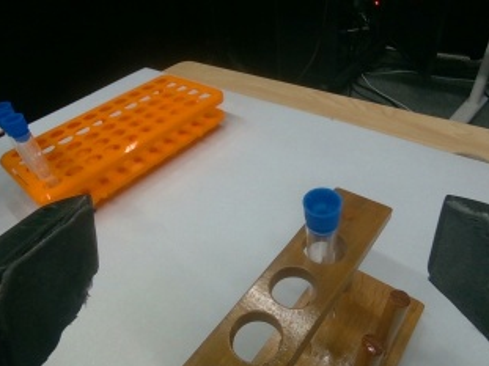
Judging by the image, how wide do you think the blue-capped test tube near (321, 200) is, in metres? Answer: 0.013
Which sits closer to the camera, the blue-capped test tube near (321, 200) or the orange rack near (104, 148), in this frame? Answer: blue-capped test tube
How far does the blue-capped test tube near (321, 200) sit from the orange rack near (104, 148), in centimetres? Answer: 27.4
